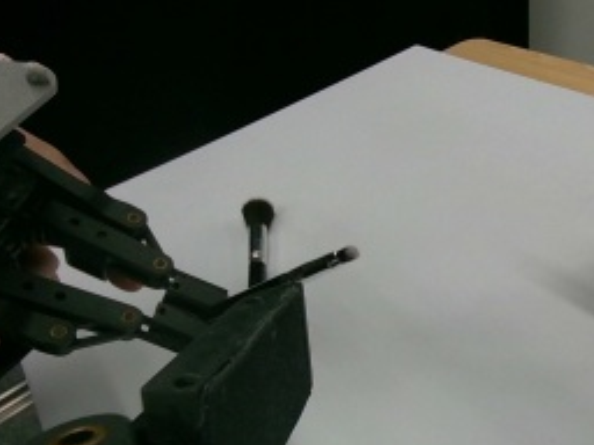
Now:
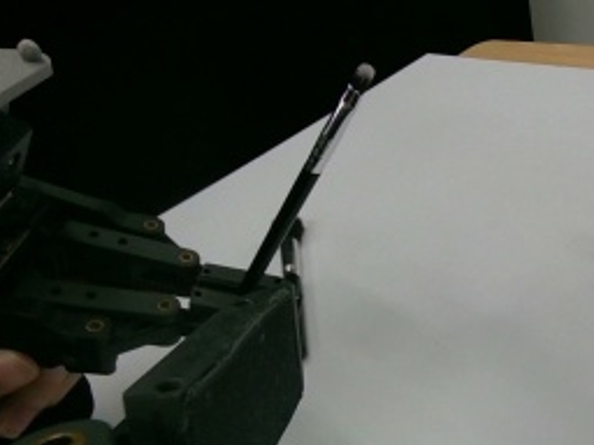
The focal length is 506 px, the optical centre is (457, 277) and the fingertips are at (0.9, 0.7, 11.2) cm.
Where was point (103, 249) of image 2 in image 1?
[81, 240]
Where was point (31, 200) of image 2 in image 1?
[18, 179]
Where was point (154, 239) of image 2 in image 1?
[133, 237]
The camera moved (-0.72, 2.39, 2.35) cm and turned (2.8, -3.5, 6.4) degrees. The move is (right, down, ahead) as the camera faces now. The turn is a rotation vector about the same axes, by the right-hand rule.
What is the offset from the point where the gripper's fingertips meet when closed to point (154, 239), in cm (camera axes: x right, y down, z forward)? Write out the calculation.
Match in image 1: (133, 237)
Lens distortion: small
Corrected for the turn = (133, 237) rotated by (-2.8, 3.5, -6.4) degrees = (174, 296)
Disparity in y = 296 - 239 = 57 px
Pixels from centre = 296 - 277 = 19 px
Depth = (focal length * move down - pixels from centre * move ahead) / disparity = (506 * 2.39 - 19 * 2.35) / 57 = (1209.34 - 44.65) / 57 = 1164.69 / 57 = 20.4 cm
Right of the camera = (x - centre x) * depth / focal length = (154 - 457) * 20.4 / 506 = -12.2 cm
Down from the camera = (y - centre y) * depth / focal length = (239 - 277) * 20.4 / 506 = -1.5 cm
From the fingertips = (right, down, depth) - fingertips = (-12.2, -1.5, 20.4) - (0.9, 0.7, 11.2) = (-13.1, -2.2, 9.2) cm
Between the fingers? no
